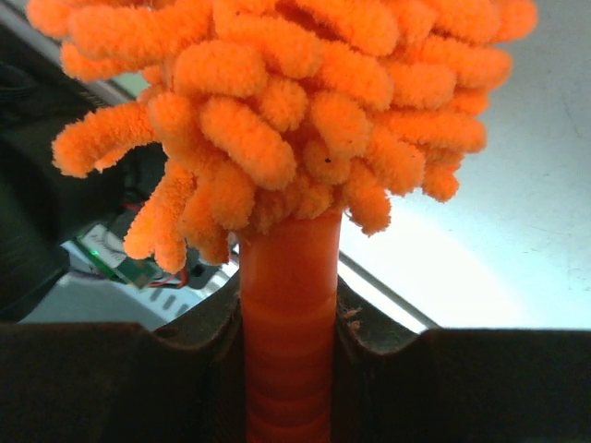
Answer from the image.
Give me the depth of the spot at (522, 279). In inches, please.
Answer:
8.1
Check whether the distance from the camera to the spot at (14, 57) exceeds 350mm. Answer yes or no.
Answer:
No.
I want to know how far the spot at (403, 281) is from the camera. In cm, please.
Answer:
22.3
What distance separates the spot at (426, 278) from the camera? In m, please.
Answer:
0.218
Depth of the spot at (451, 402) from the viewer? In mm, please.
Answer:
33
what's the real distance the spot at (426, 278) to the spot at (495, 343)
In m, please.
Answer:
0.195
